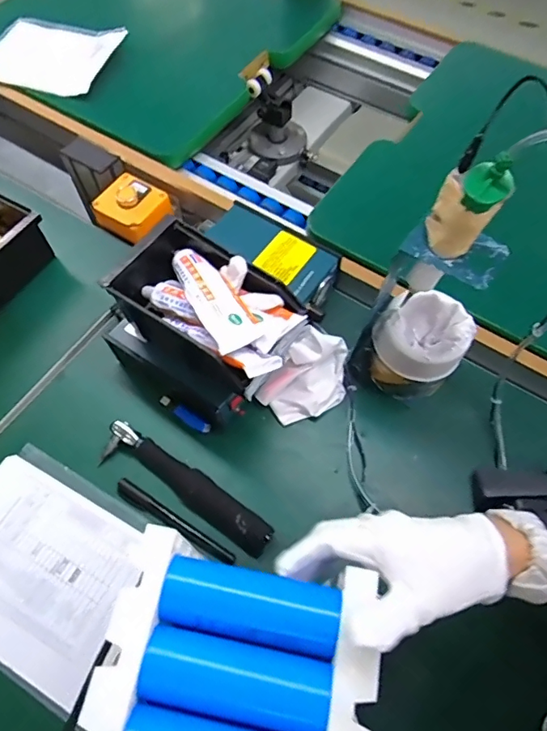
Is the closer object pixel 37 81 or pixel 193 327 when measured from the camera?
pixel 193 327

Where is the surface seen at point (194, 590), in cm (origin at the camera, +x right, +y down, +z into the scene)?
(-5.1, 14.5, 31.5)

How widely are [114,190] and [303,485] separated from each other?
0.435 m

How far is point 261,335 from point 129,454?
20.1 centimetres

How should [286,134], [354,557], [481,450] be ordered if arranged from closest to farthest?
[354,557]
[481,450]
[286,134]

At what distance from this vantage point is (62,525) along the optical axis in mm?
482

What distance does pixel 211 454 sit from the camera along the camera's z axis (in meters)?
0.515

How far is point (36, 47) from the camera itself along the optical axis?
0.754 m

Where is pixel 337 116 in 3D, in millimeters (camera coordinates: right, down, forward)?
(116, -456, 895)

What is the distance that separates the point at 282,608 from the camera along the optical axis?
12.22 inches

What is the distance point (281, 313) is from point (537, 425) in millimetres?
316

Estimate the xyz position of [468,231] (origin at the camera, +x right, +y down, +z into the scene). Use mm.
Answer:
(139, -96, 350)

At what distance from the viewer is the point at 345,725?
0.886 ft

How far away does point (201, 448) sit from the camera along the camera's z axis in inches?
20.32

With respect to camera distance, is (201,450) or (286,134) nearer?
(201,450)

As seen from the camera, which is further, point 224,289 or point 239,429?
point 239,429

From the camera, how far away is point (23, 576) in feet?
1.518

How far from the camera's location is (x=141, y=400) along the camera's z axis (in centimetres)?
54.0

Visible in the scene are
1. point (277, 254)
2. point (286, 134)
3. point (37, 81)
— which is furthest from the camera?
point (286, 134)

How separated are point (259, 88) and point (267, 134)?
8.7cm

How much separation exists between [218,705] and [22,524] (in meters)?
0.293

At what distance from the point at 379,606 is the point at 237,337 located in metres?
0.233

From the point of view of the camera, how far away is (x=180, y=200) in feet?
2.175
